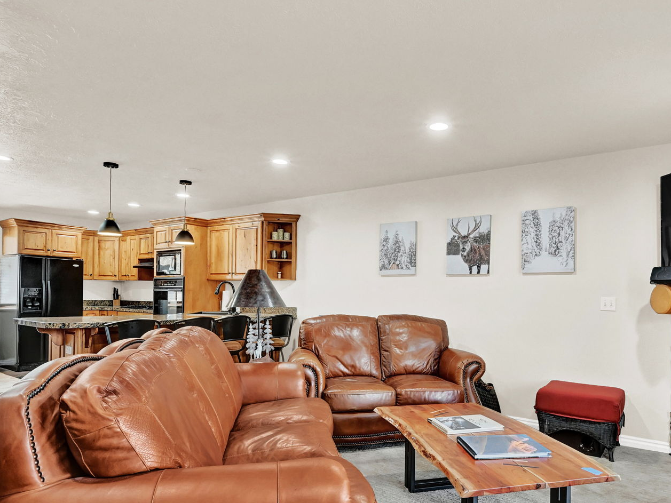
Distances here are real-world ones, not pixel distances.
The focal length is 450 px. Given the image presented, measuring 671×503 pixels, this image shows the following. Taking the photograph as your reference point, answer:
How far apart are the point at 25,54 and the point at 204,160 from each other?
1.86 m

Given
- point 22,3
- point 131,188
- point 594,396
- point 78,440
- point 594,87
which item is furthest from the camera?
point 131,188

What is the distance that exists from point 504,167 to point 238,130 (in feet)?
7.77

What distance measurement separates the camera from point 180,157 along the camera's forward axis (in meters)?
4.25

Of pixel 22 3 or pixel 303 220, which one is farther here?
pixel 303 220

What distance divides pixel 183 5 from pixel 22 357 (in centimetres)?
647

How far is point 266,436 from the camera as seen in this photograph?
1.99 m

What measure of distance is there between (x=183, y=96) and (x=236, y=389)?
5.86 feet

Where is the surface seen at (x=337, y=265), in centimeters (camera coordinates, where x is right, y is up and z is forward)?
(6, -19, 536)

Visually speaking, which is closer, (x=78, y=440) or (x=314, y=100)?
(x=78, y=440)

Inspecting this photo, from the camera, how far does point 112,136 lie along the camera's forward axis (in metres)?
3.75

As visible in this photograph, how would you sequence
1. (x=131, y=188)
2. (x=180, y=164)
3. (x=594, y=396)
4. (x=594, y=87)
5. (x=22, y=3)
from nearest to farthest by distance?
(x=22, y=3) → (x=594, y=87) → (x=594, y=396) → (x=180, y=164) → (x=131, y=188)

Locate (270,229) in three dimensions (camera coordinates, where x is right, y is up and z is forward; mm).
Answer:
(-764, 242, 5817)

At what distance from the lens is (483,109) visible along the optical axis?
2.89m

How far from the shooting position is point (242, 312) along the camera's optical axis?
5757mm

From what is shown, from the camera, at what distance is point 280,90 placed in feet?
9.17

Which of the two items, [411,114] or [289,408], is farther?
[411,114]

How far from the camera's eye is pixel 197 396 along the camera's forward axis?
1.78 meters

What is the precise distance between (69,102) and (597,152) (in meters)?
3.81

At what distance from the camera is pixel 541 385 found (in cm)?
371

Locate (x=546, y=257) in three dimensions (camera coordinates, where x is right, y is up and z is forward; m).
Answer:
(1.87, -0.06, 3.79)

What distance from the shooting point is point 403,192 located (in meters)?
4.85

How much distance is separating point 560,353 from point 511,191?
153 cm
